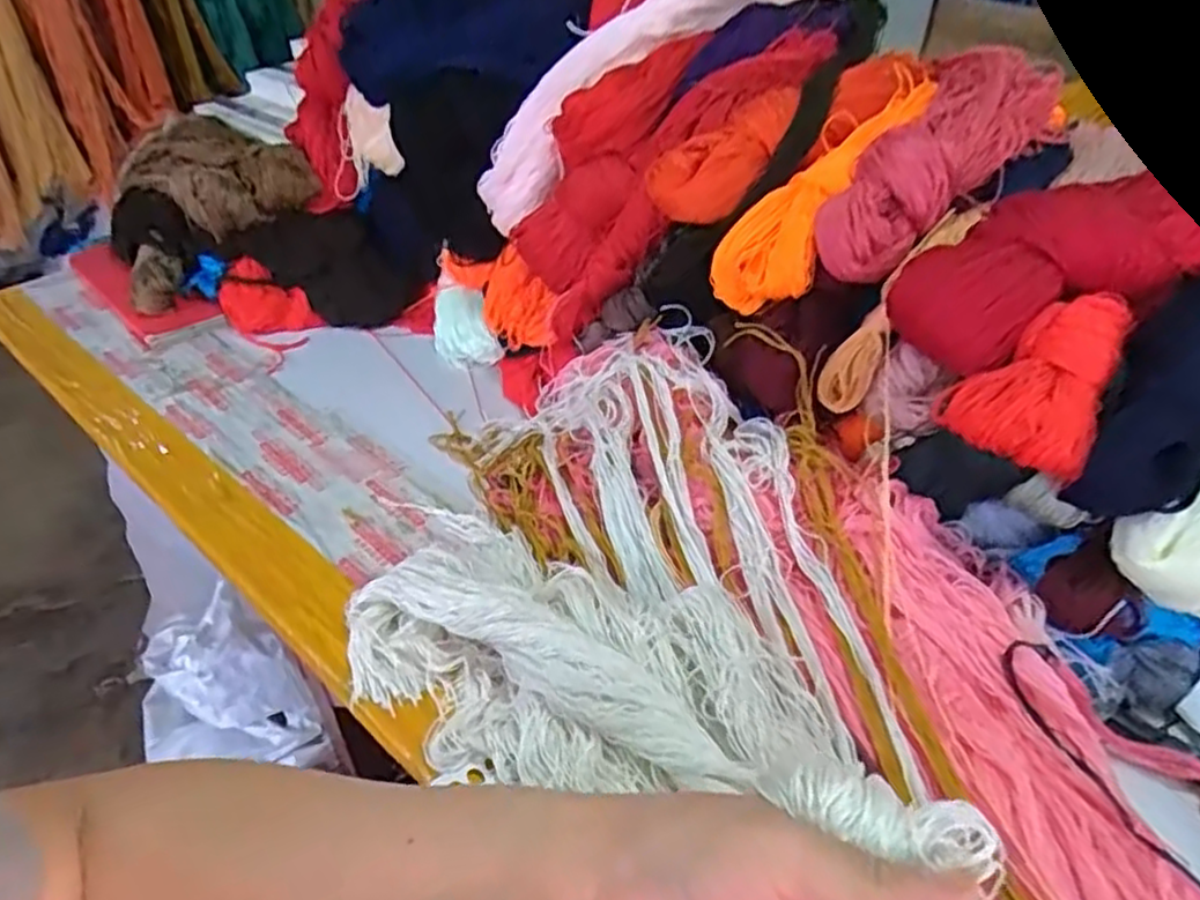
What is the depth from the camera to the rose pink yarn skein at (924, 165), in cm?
58.8
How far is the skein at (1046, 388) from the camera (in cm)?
50.8
